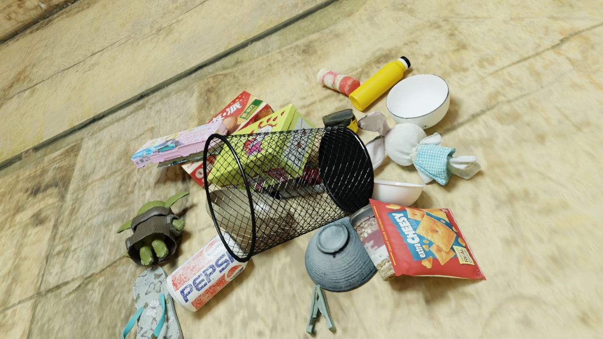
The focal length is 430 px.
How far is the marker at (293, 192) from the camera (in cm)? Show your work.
Edges: (270, 196), (324, 187)
True span across the line of sight ≈ 10.6 cm
Span in pixels = √((324 - 270)² + (196 - 187)²) = 55 px
Distance = focal length · true span / span in pixels = 430 · 10.6 / 55 = 82.9 cm
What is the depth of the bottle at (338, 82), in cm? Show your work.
Edges: (318, 72), (356, 89)
True span across the line of sight ≈ 9.3 cm
Span in pixels = √((356 - 318)² + (89 - 72)²) = 42 px
Distance = focal length · true span / span in pixels = 430 · 9.3 / 42 = 95.2 cm
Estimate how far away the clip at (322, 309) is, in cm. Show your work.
Edges: (319, 285), (312, 335)
True span across the line of sight ≈ 7.8 cm
Span in pixels = √((319 - 312)² + (335 - 285)²) = 50 px
Distance = focal length · true span / span in pixels = 430 · 7.8 / 50 = 67.1 cm
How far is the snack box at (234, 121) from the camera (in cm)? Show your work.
Edges: (259, 98), (187, 173)
True span across the line of sight ≈ 24.0 cm
Span in pixels = √((259 - 187)² + (173 - 98)²) = 104 px
Distance = focal length · true span / span in pixels = 430 · 24.0 / 104 = 99.2 cm
